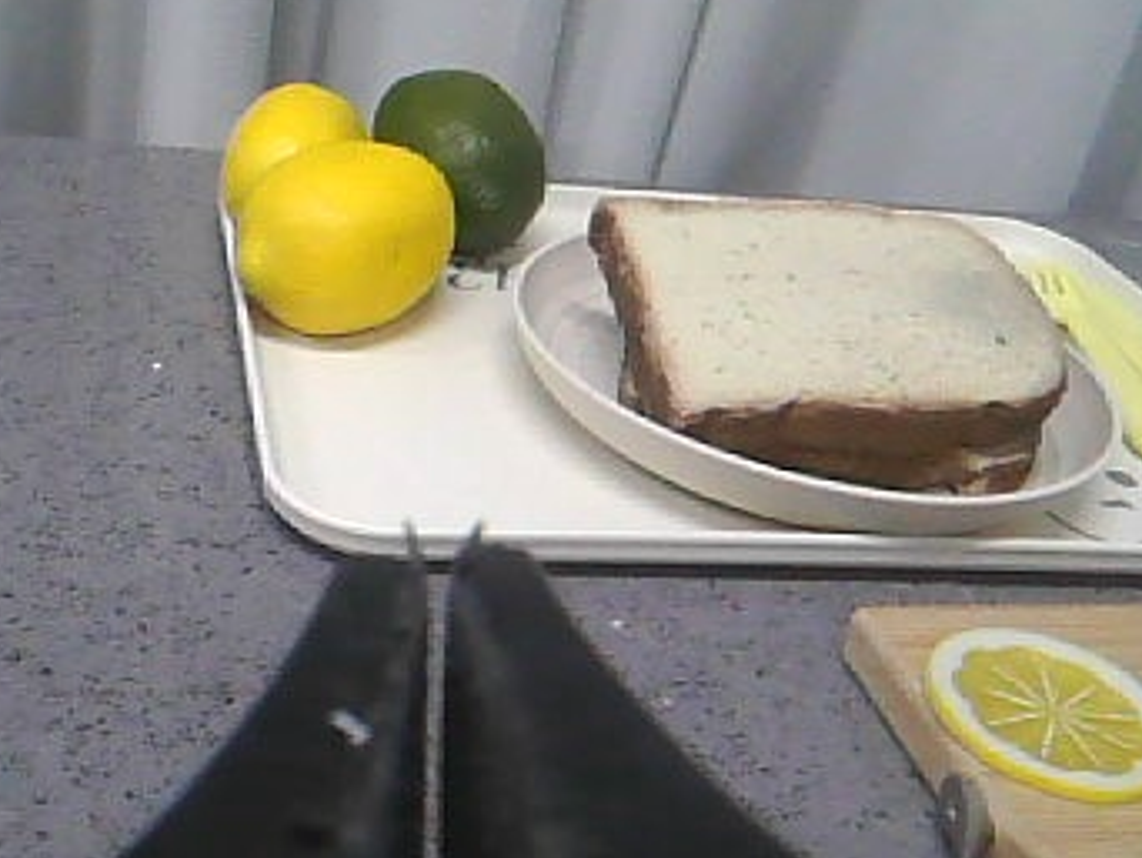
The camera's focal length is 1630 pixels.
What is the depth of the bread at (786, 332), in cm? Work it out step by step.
Physical size ≈ 13.9 cm
Edges: (614, 308), (1064, 372)
Size in pixels = sqrt((1064 - 614)^2 + (372 - 308)^2) = 455 px
Depth = focal length * physical size / size in pixels = 1630 * 13.9 / 455 = 49.8 cm
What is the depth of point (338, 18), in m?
0.744
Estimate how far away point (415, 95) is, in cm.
62.6
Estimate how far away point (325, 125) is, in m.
0.603
